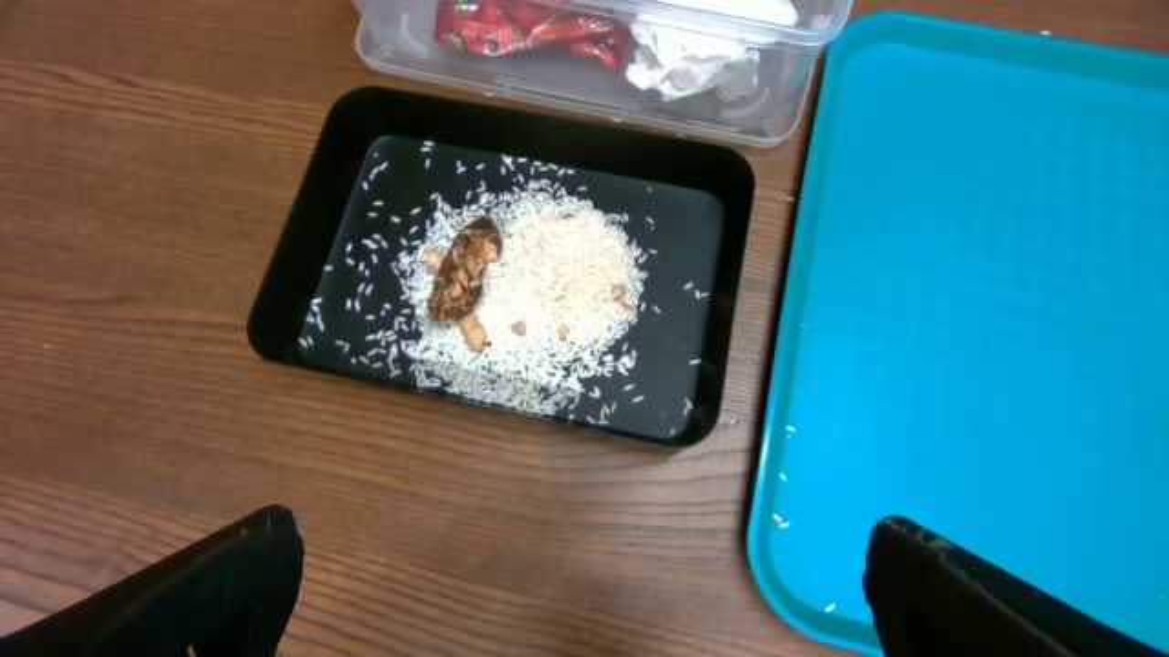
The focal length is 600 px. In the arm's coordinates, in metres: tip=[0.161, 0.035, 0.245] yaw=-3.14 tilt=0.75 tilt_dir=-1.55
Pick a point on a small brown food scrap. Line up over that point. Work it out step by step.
Small brown food scrap: pixel (477, 247)
Spot straight below the gripper: (590, 520)
Error right in the image ≈ -0.071 m
Error up in the image ≈ 0.160 m
Image right, in the arm's axes = (cos(yaw), sin(yaw)) = (cos(-3.14), sin(-3.14)) = (-1.000, -0.002)
Image up, in the arm's axes = (-sin(yaw), cos(yaw)) = (0.002, -1.000)
Move = error right · image right + error up · image up = -0.071 · (-1.000, -0.002) + 0.160 · (0.002, -1.000) = (0.071, -0.160) m
New position = tip + move = (0.161, 0.035) + (0.071, -0.160) = (0.232, -0.125) m
Length of the move = √(0.071² + (-0.160)²) = 0.175 m
Already lined up (within 0.02 m)? 0.175 ≥ 0.02, so no
